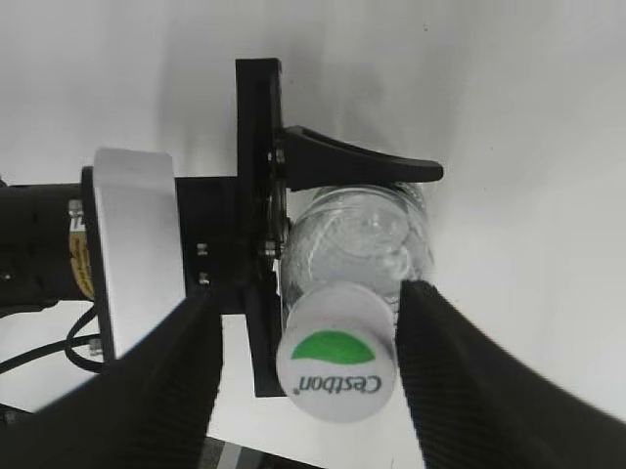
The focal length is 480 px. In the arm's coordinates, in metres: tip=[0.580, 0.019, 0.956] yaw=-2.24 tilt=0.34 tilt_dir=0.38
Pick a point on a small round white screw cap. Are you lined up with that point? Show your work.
Small round white screw cap: at (337, 366)
Spot straight below the gripper: (319, 303)
Offset right in the picture ≈ 0.007 m
Offset up in the picture ≈ -0.014 m
Picture right, in the arm's axes = (cos(yaw), sin(yaw)) = (cos(-2.24), sin(-2.24)) = (-0.620, -0.784)
Picture up, in the arm's axes = (-sin(yaw), cos(yaw)) = (0.784, -0.620)
Move = offset right × picture right + offset up × picture up = 0.007 × (-0.620, -0.784) + (-0.014) × (0.784, -0.620) = (-0.015, 0.003) m
Goal = tip + move = (0.580, 0.019) + (-0.015, 0.003) = (0.565, 0.022) m
Length of the move = √((-0.015)² + 0.003²) = 0.015 m
Lined up (within 0.02 m)? 0.015 < 0.02, so yes
